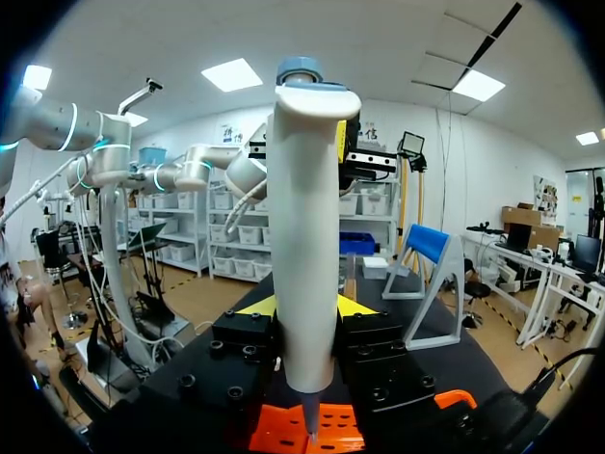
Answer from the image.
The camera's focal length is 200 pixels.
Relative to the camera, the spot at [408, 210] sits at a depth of 95.7in.
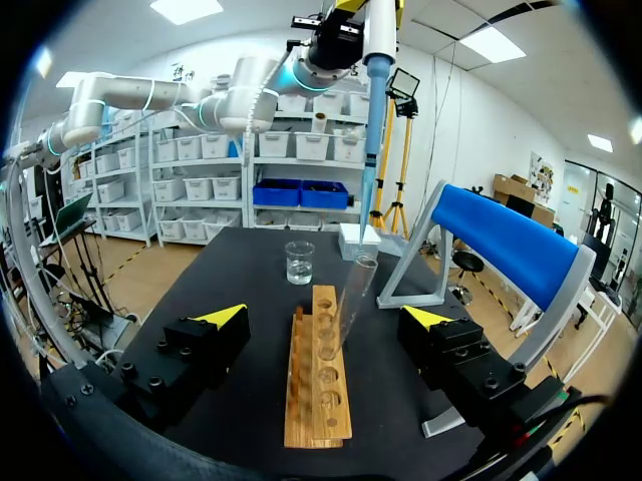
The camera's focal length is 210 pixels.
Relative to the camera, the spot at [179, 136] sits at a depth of 75.1in.
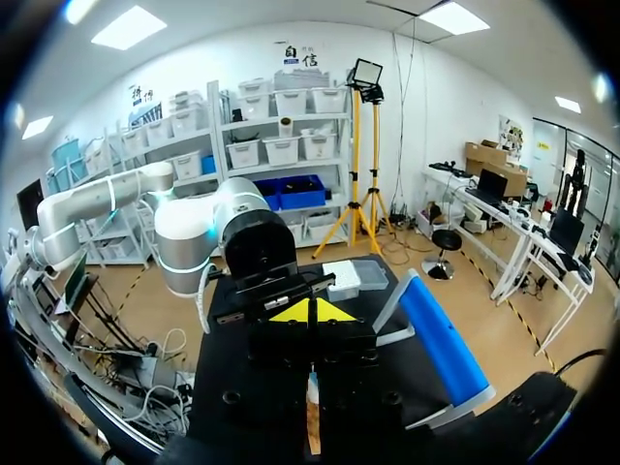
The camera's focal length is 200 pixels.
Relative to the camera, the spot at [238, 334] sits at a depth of 20.9in.
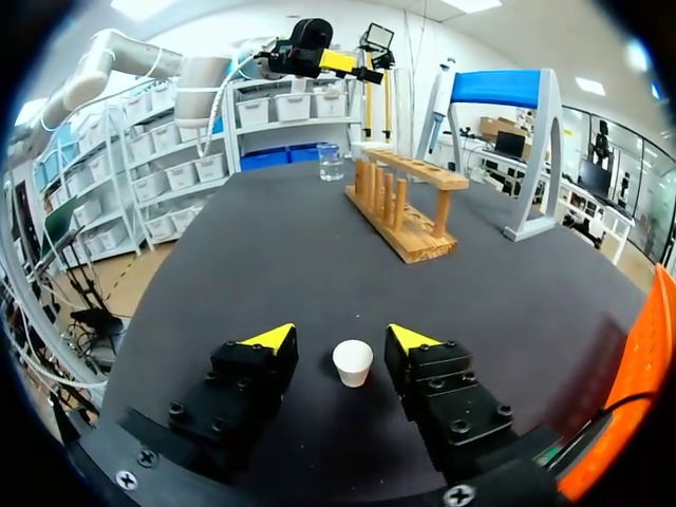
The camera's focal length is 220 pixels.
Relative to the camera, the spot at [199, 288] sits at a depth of 7.6in.
